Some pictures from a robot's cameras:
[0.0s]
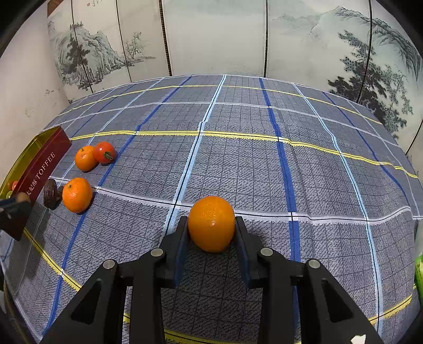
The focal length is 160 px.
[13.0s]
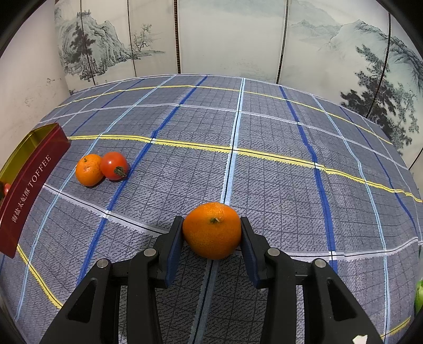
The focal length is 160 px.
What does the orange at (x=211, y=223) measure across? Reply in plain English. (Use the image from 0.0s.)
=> From the image, the width of the orange at (x=211, y=223) is estimated at 3.0 centimeters.
